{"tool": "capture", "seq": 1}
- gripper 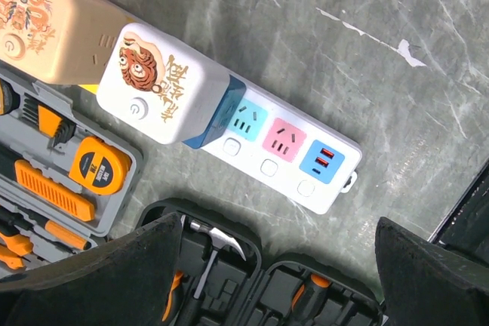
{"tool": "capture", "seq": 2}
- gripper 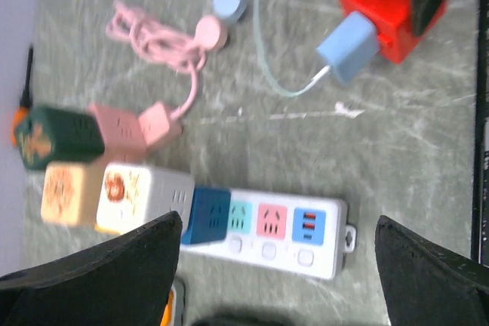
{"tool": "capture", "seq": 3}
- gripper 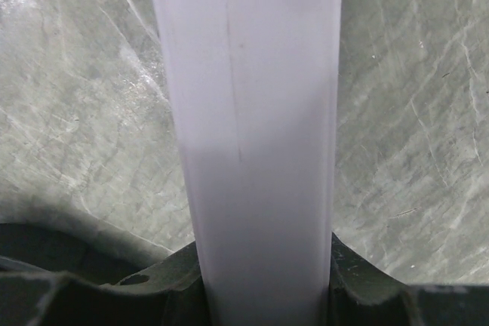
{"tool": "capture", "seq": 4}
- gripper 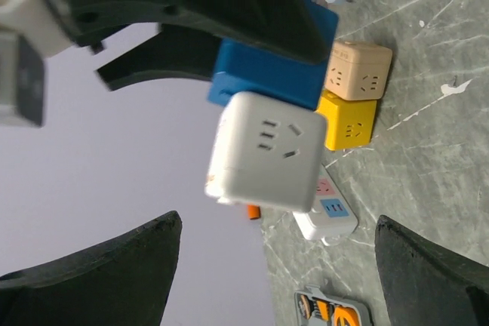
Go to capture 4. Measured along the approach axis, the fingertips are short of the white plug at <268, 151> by 0.041 m.
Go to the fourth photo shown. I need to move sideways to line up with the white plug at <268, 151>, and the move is 0.006 m left.
